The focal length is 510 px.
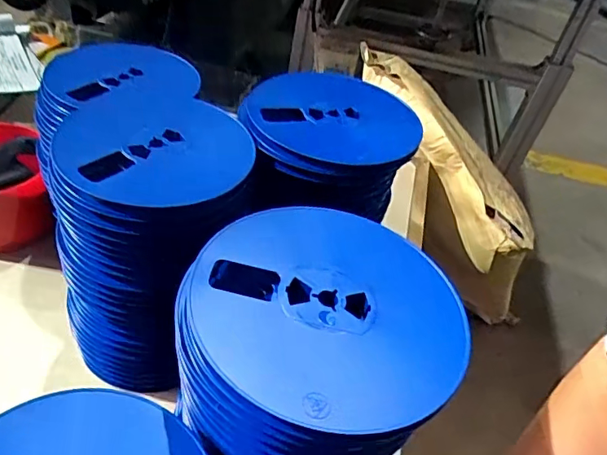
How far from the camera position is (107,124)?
50.8 centimetres

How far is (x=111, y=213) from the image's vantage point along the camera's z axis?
38.2cm

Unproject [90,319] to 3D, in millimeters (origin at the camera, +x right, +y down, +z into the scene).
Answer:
(-206, 89, 474)

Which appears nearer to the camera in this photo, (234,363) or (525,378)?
(234,363)

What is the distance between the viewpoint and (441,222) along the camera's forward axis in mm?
1020

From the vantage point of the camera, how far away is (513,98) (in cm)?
210.2

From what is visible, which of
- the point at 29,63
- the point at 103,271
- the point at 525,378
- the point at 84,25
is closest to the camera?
the point at 103,271

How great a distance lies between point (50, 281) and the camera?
614mm

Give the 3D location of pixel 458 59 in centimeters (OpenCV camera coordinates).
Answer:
(38.0, -41.6, 129.7)

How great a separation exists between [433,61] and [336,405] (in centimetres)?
116.8

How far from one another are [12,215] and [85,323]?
9.32 inches

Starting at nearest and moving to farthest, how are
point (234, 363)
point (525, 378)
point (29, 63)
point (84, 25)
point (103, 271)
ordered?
point (234, 363) < point (103, 271) < point (29, 63) < point (525, 378) < point (84, 25)

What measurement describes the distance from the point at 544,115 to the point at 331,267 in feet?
3.693

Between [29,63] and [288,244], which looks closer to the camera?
[288,244]

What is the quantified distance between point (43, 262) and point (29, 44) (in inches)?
23.02

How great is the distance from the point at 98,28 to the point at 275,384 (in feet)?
6.105

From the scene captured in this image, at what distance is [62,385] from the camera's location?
0.552 meters

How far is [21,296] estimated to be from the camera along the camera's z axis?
0.591 metres

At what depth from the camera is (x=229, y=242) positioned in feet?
1.130

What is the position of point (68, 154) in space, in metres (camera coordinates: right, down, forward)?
(-0.221, -0.069, 0.457)

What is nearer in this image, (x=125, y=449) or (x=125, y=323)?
(x=125, y=449)

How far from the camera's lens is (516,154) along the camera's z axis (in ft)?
4.332

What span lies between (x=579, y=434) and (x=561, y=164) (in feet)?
5.795
